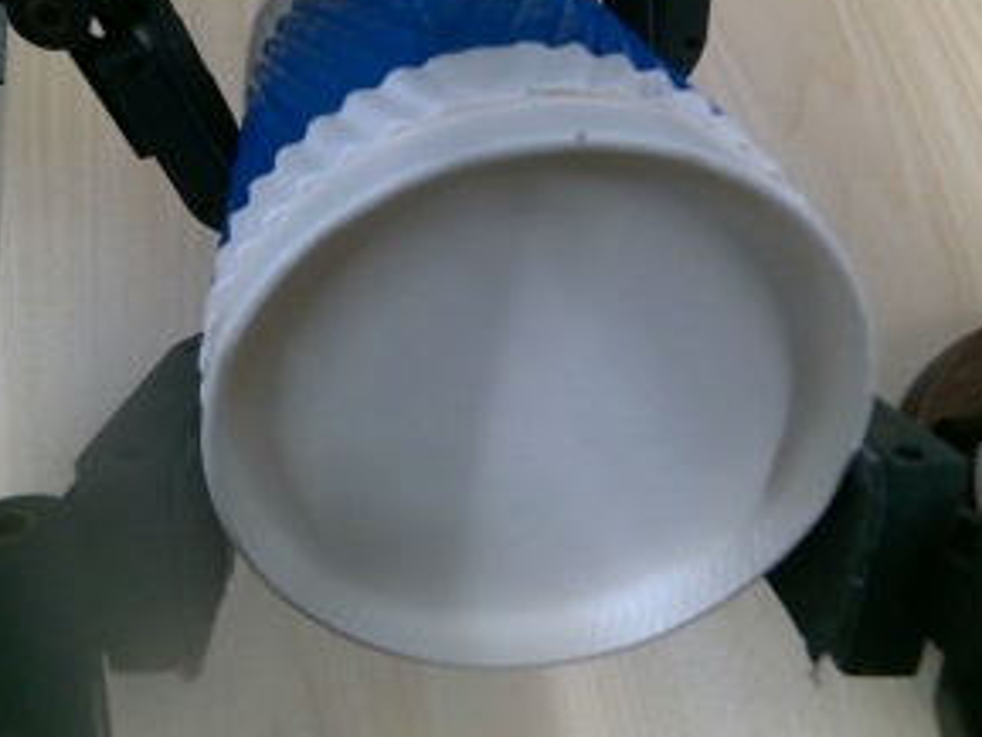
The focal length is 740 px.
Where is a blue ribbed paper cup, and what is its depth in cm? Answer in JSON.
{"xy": [538, 365], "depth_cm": 6.9}
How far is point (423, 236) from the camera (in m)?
0.062
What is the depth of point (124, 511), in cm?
6.8
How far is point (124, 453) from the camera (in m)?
0.073
